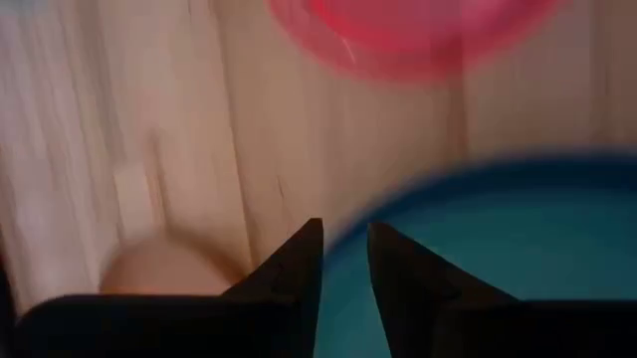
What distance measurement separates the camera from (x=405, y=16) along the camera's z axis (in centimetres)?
15.5

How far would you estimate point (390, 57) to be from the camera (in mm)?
161

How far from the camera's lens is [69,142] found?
0.930ft

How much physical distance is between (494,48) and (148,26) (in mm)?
218

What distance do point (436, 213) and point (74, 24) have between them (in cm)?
30.4

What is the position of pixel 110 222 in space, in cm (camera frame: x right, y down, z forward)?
(-18.4, 3.5, 28.0)

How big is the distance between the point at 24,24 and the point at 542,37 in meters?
0.387

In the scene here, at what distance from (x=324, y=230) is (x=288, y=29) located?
0.386 feet

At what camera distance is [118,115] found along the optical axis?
251mm

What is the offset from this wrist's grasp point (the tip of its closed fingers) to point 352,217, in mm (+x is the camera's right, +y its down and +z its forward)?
(8, 1, 76)

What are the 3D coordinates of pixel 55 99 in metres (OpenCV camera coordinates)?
(-0.234, -0.073, 0.280)

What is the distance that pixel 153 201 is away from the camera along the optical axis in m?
0.252

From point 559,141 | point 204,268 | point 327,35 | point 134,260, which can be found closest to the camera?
point 559,141

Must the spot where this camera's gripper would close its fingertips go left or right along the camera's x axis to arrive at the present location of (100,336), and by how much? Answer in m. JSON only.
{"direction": "left", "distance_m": 0.034}

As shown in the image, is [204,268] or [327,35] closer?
[327,35]

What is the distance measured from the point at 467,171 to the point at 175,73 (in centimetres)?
19.5

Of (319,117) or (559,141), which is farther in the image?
(319,117)

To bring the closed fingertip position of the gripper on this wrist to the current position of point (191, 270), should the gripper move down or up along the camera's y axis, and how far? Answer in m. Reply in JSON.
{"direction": "down", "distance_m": 0.050}

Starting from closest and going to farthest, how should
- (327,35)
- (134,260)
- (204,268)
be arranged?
(327,35), (204,268), (134,260)

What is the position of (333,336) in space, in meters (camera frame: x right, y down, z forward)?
(0.008, 0.095, 0.197)

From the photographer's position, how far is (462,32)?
14.6cm

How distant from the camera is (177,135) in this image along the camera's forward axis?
229 millimetres

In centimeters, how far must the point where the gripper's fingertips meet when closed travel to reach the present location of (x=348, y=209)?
7.7

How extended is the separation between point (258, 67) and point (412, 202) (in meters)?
0.119

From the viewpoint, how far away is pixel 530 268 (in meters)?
0.151

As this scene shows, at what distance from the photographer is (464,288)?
0.062 m

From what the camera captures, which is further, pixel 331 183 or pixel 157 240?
pixel 157 240
